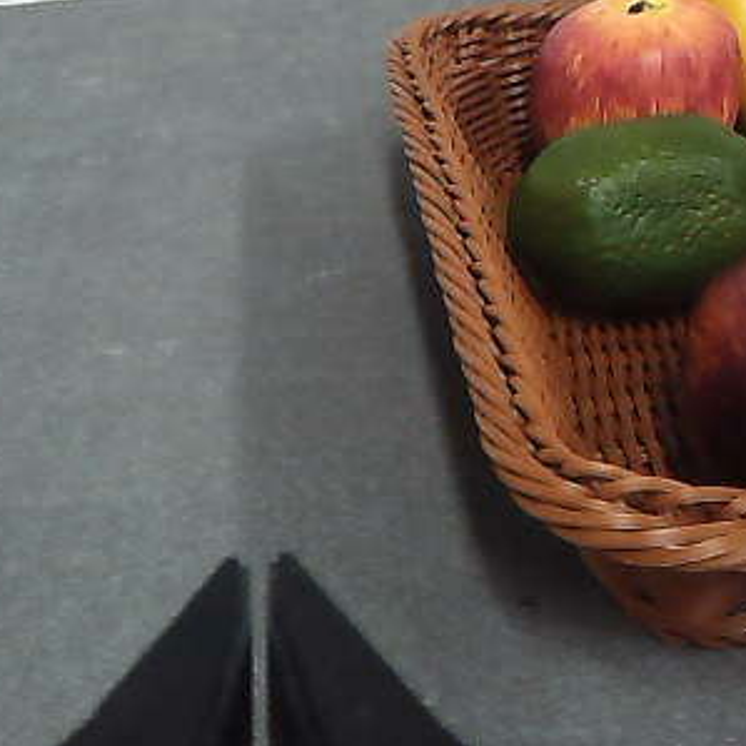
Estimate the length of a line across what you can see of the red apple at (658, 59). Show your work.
Real size ≈ 6.4 cm
Endpoints: (536, 70), (739, 53)
Size in pixels = sqrt((739 - 536)^2 + (70 - 53)^2) = 204 px
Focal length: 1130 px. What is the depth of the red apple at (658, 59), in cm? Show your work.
Depth = focal length * real size / size in pixels = 1130 * 6.4 / 204 = 35.5 cm
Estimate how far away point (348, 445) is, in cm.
32.2
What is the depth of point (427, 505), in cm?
29.8
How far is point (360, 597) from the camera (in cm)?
27.3
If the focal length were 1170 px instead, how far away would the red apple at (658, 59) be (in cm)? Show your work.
Depth = focal length * real size / size in pixels = 1170 * 6.4 / 204 = 36.7 cm
